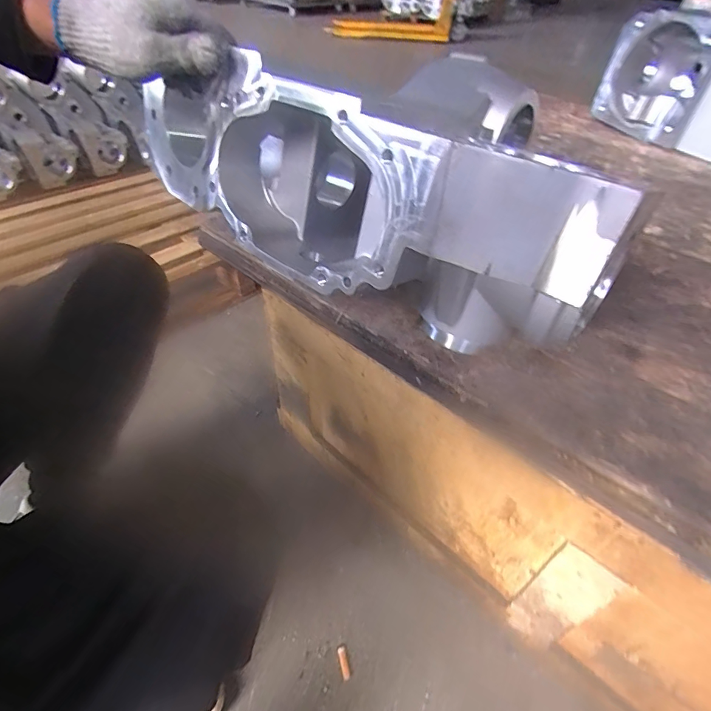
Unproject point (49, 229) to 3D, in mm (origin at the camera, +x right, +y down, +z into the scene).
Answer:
(-902, -372, 1229)

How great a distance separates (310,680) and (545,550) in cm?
39.9

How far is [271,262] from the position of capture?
0.365 meters

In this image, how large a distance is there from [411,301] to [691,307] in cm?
27.7

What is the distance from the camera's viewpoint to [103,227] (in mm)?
1242

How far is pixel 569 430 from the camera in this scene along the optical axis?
306 millimetres

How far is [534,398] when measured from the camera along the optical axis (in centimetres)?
32.9

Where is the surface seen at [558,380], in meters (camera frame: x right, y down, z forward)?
(0.167, 0.020, 0.343)

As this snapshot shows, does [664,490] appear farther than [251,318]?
No

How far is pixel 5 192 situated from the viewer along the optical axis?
1231 millimetres

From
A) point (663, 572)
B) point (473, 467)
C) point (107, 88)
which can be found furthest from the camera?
point (107, 88)

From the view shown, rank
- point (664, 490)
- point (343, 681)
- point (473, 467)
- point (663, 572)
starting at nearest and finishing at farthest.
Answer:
1. point (664, 490)
2. point (663, 572)
3. point (473, 467)
4. point (343, 681)

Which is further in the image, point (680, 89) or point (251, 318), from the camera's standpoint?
point (251, 318)

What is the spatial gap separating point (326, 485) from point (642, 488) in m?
0.633

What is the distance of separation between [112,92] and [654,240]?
1.612 metres

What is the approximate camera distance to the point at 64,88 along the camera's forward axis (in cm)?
128.8

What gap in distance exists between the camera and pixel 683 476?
27.9 cm

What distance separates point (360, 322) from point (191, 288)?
961 mm

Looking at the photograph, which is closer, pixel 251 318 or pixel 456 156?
pixel 456 156

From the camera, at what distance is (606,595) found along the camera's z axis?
0.450m

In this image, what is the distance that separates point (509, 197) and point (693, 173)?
674 mm

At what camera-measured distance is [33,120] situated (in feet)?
4.180

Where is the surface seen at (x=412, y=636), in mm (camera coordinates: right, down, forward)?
(88, 435, 645)
